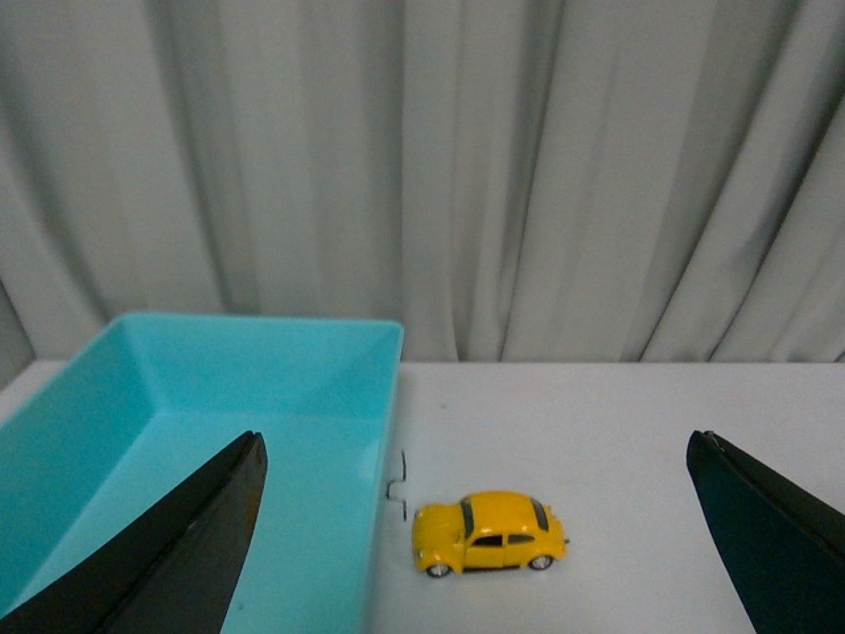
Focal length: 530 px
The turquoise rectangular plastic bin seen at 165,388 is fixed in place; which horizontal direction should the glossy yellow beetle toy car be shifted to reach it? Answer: left
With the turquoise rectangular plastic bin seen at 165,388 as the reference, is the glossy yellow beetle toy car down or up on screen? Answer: down
